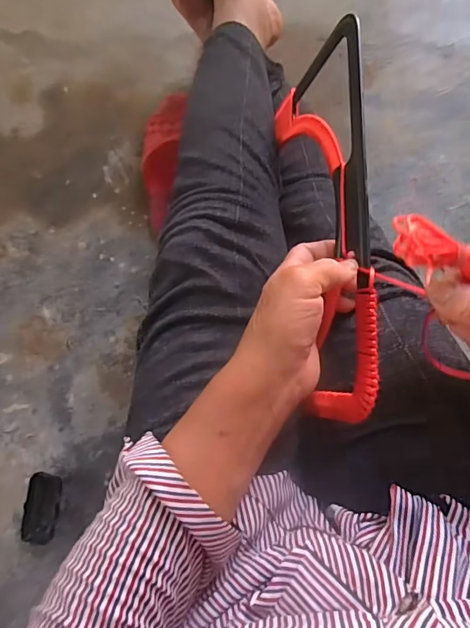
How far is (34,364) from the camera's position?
2.488ft

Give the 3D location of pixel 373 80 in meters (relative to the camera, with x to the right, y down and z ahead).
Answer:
(0.234, -0.393, 0.757)

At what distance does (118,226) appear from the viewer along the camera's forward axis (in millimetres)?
763

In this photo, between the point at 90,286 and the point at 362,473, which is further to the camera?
the point at 90,286

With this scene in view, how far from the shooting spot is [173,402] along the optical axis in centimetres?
36.7

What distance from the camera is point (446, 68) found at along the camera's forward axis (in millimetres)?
718

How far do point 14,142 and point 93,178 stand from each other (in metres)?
0.17

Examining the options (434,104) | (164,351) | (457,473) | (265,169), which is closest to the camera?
(457,473)

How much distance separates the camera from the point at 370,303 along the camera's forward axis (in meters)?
0.32

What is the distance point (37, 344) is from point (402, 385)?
616mm

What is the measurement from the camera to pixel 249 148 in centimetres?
46.8

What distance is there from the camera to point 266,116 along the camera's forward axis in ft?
1.64

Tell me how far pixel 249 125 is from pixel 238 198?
113mm

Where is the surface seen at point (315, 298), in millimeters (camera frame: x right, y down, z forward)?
(53, -10, 297)

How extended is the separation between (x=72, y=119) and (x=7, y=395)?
0.49 m

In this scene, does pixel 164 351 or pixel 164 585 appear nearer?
pixel 164 585

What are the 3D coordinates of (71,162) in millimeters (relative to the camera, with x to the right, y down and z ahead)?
(-284, -263, 781)

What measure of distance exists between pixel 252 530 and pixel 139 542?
0.286 ft

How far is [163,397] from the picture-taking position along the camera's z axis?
0.37m

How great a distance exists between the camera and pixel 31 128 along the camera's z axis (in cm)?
79.9

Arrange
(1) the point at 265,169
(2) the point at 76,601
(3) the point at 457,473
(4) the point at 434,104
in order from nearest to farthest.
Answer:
(2) the point at 76,601 → (3) the point at 457,473 → (1) the point at 265,169 → (4) the point at 434,104

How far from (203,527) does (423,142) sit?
66.9 cm

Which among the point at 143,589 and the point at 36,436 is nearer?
the point at 143,589
